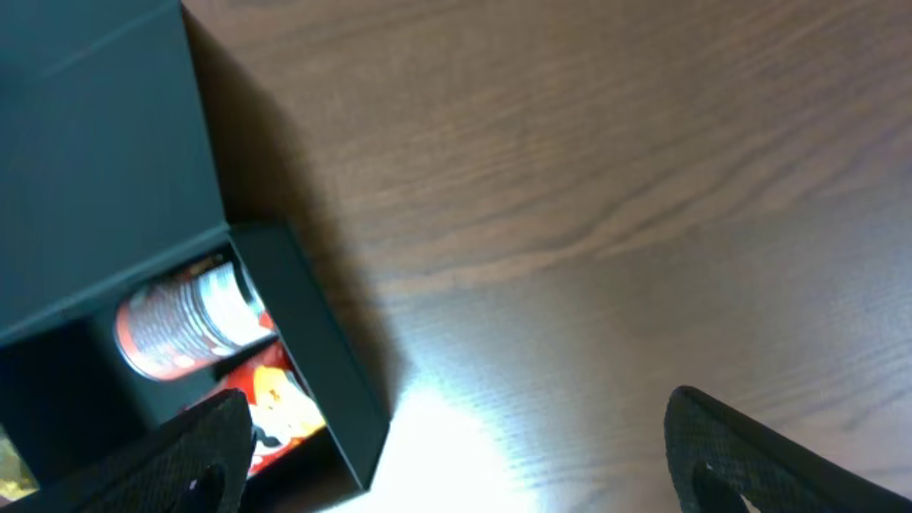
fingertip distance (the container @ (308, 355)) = 8.5 in.
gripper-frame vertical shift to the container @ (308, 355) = Down 4.2 in.
